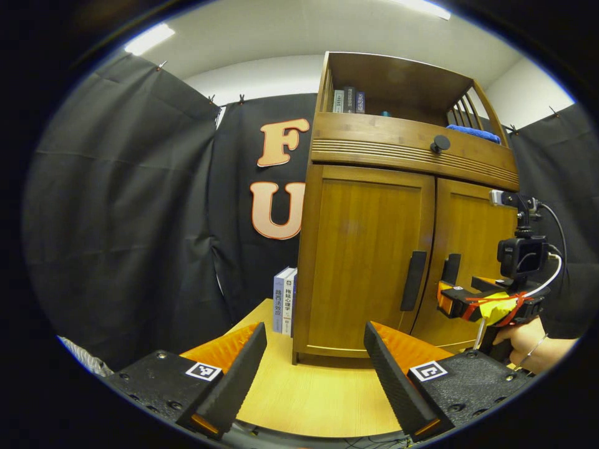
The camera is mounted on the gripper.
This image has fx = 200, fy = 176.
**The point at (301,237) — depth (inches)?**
16.4 in.

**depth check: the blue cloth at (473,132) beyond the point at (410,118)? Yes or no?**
No.

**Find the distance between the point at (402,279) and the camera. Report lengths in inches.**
14.4 in.

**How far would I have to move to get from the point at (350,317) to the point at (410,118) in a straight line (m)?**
0.923 m.

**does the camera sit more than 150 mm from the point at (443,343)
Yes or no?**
Yes.

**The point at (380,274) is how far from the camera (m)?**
0.378 m.

